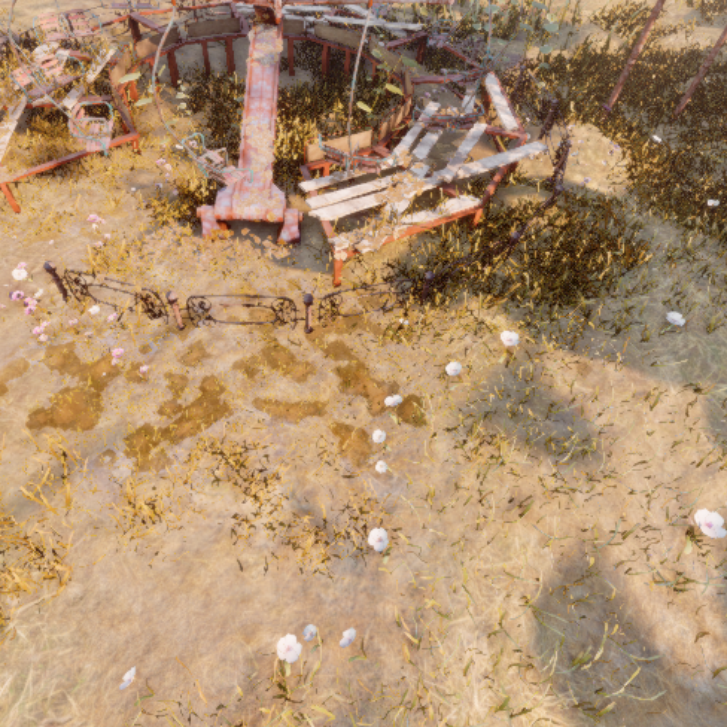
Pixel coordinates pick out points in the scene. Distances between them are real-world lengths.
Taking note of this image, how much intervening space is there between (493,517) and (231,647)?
3.25m

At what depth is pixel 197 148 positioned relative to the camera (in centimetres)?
1033

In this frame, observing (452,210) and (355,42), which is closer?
(452,210)

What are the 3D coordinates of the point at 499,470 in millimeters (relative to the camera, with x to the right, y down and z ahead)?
(1739, 1356, 6315)

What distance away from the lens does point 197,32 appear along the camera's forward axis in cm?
1216

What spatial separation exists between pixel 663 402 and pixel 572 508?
214cm

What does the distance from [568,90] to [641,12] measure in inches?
333

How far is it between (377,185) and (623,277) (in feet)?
15.2

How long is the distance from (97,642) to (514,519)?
4766 mm

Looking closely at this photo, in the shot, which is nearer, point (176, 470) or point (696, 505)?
point (176, 470)

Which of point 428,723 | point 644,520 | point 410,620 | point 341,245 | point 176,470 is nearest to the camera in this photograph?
point 428,723

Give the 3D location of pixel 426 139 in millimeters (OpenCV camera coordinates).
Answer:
(1342, -4847, 10099)

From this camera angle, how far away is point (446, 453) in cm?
643

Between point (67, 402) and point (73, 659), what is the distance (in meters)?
3.13

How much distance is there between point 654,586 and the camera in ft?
19.0

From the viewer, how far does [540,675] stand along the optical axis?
5.00m

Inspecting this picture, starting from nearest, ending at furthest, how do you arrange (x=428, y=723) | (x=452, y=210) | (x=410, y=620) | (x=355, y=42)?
(x=428, y=723) < (x=410, y=620) < (x=452, y=210) < (x=355, y=42)

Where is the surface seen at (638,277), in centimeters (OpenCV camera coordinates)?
(467, -148, 829)

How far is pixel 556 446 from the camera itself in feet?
21.6

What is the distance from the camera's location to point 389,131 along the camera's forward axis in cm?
1008

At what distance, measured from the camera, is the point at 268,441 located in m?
6.45

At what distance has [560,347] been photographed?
7289mm
